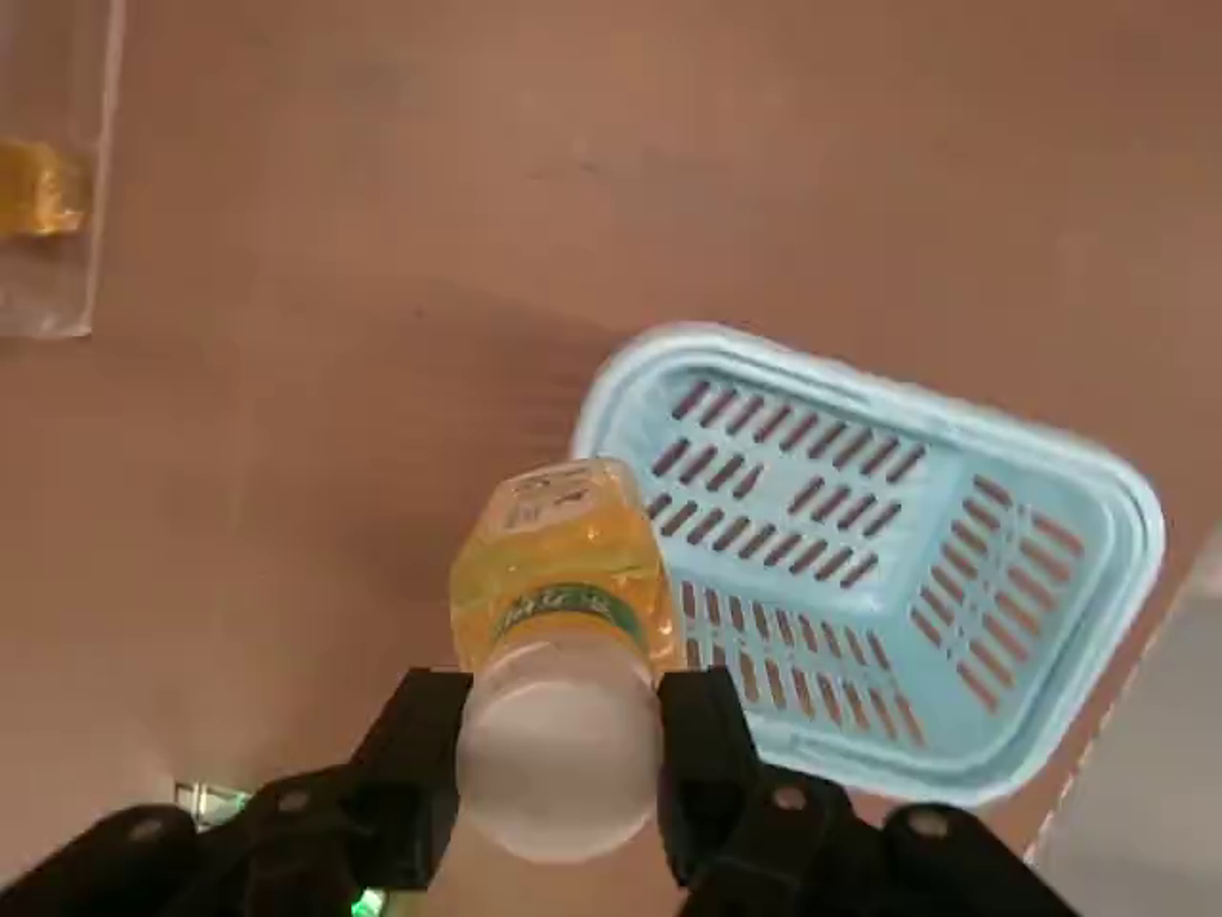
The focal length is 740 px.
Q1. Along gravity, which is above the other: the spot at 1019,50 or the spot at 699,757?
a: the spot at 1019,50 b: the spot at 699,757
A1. b: the spot at 699,757

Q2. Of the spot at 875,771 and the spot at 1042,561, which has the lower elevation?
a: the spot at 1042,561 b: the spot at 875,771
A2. a: the spot at 1042,561

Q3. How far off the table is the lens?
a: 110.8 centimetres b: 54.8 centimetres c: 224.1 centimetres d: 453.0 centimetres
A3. b: 54.8 centimetres

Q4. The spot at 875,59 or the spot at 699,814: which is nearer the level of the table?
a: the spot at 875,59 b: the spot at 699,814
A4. a: the spot at 875,59

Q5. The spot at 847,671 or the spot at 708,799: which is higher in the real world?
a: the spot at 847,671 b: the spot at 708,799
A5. b: the spot at 708,799

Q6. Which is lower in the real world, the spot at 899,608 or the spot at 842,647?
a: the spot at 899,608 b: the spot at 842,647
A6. a: the spot at 899,608

